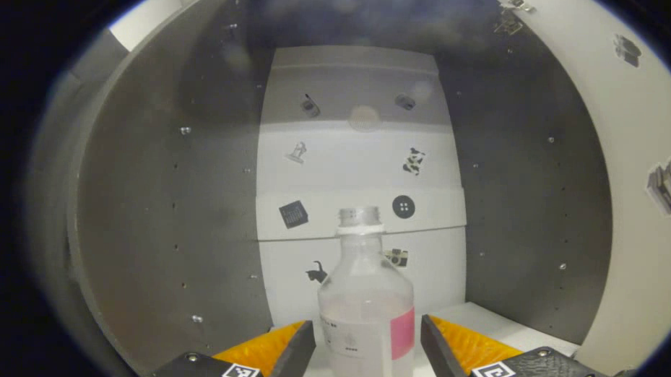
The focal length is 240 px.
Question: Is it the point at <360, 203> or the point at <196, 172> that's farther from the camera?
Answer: The point at <360, 203>

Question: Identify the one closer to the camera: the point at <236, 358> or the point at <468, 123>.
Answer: The point at <236, 358>

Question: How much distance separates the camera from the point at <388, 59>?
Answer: ~0.463 metres

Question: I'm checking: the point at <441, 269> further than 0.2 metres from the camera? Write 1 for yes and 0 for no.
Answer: 1

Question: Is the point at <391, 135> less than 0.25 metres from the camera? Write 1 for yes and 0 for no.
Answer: 0

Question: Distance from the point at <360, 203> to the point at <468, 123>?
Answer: ~0.262 metres

